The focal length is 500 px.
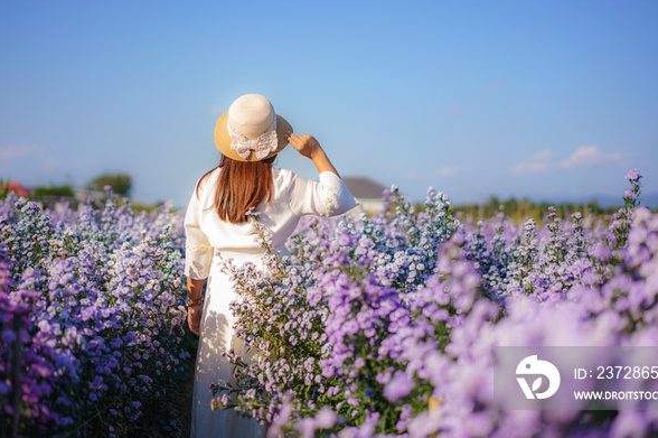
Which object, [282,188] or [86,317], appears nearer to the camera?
[86,317]

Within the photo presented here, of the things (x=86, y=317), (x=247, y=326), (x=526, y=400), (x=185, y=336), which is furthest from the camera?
(x=185, y=336)

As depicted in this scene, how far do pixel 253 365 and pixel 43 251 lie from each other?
7.20ft

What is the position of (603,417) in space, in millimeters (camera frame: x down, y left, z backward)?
(571, -791, -1461)

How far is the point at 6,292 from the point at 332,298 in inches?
55.6

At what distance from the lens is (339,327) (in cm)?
207

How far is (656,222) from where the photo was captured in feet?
6.85

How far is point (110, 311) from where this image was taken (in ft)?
8.31

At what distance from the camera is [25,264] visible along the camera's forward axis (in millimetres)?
3705

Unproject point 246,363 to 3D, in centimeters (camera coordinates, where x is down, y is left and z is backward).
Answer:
(87, 50, -300)

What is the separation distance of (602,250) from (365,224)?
2009mm

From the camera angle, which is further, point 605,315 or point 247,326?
point 247,326

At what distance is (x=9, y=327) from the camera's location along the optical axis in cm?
194

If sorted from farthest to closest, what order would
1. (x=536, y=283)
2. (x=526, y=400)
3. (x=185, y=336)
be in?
1. (x=185, y=336)
2. (x=536, y=283)
3. (x=526, y=400)

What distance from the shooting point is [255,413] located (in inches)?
97.9

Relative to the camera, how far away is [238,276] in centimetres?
286

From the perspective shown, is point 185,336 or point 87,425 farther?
point 185,336

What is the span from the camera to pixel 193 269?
3209 mm

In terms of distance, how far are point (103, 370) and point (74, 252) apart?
194cm

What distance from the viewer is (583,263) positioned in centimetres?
318

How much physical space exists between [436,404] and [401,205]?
2841 mm

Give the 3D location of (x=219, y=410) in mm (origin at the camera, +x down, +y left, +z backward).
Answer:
(1113, 636, -2889)

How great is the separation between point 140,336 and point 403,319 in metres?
1.83
